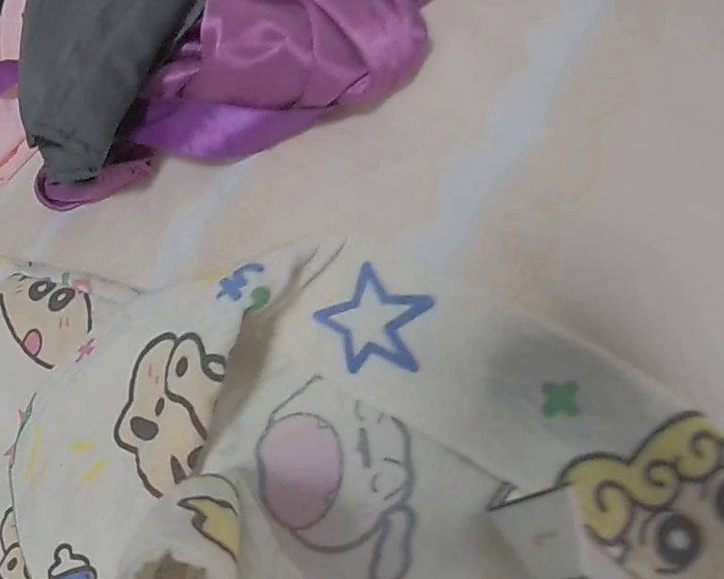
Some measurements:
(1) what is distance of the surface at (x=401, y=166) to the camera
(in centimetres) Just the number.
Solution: 14.2
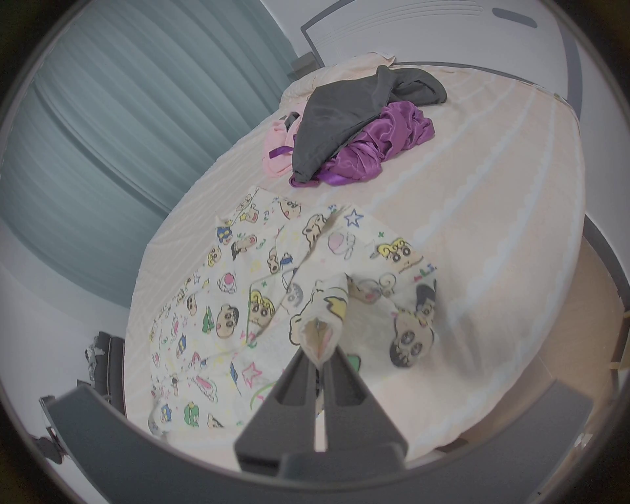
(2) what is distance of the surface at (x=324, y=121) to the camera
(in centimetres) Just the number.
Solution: 29.4
